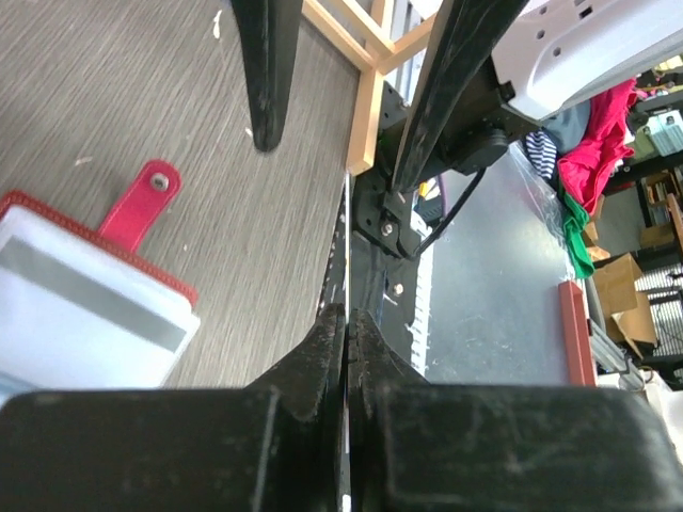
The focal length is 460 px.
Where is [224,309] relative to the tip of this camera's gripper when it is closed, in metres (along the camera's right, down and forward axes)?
(-0.072, 0.014, 0.133)

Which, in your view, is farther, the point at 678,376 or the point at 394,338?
the point at 678,376

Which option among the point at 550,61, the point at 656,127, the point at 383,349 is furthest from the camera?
the point at 656,127

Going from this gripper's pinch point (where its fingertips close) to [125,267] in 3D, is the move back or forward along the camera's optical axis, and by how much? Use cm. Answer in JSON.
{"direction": "forward", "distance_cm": 8.0}

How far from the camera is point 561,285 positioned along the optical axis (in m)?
0.72

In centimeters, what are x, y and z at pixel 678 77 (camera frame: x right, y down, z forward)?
(81.3, -43.2, 108.5)

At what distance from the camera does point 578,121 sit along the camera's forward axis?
0.80 metres

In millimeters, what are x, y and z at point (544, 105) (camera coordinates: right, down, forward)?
(150, -111, 335)

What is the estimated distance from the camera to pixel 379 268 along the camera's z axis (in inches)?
15.78

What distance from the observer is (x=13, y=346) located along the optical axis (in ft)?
0.63

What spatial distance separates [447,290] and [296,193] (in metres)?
0.20

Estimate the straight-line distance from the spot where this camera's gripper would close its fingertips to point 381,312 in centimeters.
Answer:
23.9

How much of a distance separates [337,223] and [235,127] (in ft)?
0.36

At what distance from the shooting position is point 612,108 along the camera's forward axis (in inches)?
30.68

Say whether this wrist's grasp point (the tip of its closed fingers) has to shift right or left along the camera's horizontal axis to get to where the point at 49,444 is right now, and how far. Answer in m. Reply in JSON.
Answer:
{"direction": "left", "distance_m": 0.021}

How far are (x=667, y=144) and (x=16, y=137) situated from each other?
539.6 centimetres

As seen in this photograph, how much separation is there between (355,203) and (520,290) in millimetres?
319

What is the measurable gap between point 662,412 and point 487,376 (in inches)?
21.95

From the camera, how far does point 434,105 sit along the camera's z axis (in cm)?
12.4

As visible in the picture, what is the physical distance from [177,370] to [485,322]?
0.36 m

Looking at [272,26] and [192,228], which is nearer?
[272,26]

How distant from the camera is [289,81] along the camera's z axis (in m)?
0.14

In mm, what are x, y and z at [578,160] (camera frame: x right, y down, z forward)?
(428, -172, 817)

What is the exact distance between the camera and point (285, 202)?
34.8cm

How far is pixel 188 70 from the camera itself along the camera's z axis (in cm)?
31.8

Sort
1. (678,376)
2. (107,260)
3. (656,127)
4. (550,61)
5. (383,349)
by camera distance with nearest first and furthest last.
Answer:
(383,349)
(107,260)
(550,61)
(678,376)
(656,127)
